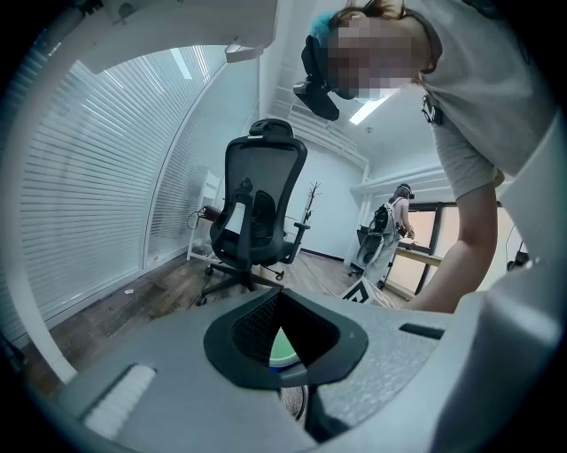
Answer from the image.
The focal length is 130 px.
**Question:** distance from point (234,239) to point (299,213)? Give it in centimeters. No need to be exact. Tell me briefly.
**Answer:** Best guess: 272cm.

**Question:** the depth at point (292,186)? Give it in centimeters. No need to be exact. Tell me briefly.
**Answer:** 62cm, roughly.

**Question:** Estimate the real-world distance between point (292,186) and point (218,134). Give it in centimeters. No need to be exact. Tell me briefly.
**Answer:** Roughly 114cm.

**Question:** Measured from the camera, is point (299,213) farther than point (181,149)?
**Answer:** Yes.

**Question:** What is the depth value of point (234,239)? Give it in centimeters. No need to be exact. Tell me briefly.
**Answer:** Estimated at 67cm.

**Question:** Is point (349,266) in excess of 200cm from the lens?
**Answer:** Yes.

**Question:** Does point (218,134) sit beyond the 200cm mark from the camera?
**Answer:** No.

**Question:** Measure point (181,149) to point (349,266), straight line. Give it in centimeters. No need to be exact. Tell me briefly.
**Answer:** Looks like 384cm.

